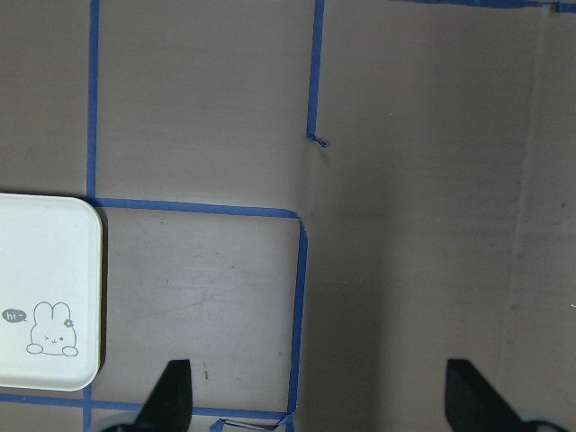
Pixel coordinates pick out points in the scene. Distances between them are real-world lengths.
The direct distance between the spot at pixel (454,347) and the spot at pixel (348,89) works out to 0.32m.
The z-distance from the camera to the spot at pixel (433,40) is 0.45m.
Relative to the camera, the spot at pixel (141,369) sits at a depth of 0.49m.
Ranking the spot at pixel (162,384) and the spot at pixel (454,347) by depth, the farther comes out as the spot at pixel (454,347).
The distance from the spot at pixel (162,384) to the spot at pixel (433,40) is 0.45m.
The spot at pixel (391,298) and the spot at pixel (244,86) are 0.29m apart.
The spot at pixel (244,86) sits 0.46m from the camera.
